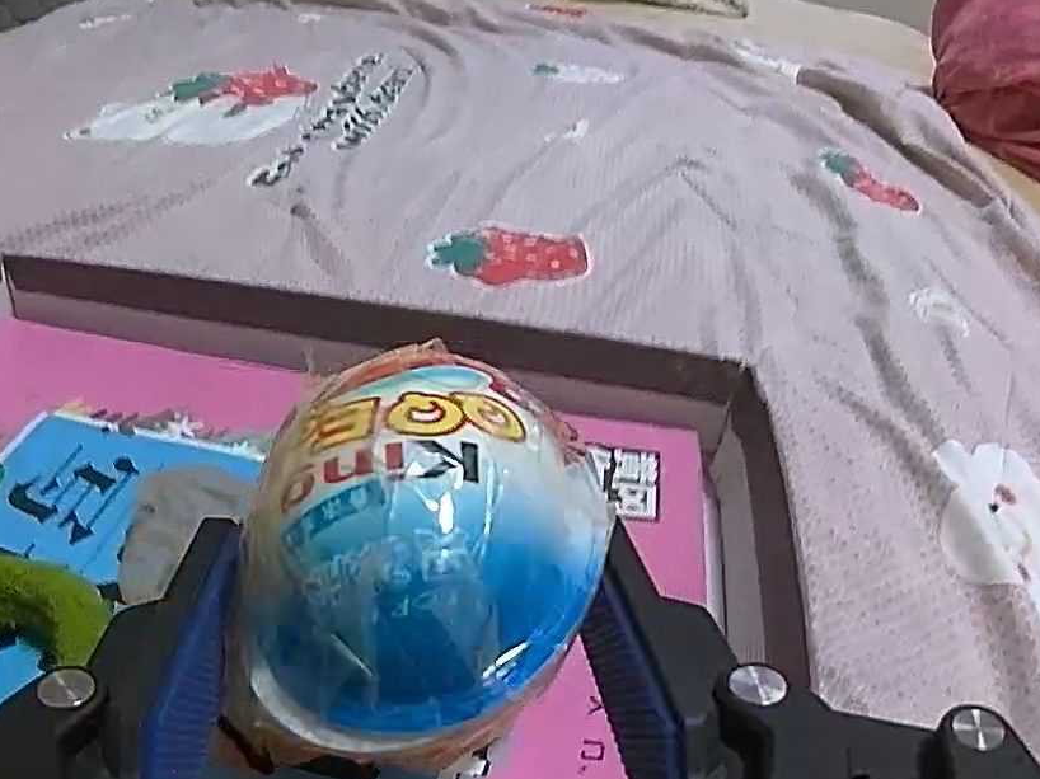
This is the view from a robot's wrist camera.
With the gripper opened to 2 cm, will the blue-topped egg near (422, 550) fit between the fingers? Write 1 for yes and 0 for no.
0

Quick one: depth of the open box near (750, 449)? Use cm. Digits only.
22.6

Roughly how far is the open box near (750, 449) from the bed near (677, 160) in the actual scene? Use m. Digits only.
0.281

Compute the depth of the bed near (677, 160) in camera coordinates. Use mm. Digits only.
460

